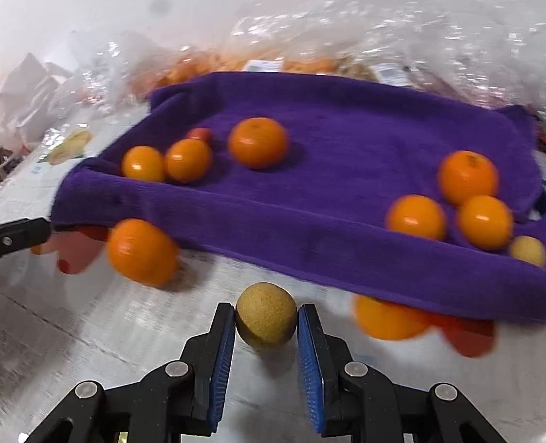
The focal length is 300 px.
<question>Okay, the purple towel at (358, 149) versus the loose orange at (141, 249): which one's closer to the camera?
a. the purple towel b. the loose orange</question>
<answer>b</answer>
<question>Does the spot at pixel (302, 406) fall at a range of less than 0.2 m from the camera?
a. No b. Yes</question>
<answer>b</answer>
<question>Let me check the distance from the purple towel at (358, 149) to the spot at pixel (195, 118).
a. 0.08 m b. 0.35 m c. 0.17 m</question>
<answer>c</answer>
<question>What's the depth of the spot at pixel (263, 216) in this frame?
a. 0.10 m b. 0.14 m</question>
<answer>b</answer>
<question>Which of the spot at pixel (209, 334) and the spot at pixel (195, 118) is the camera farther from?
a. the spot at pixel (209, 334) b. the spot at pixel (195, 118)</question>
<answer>b</answer>
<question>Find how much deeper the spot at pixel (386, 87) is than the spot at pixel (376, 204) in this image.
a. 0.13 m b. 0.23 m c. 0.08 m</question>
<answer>c</answer>
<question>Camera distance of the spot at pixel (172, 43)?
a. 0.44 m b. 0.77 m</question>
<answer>a</answer>
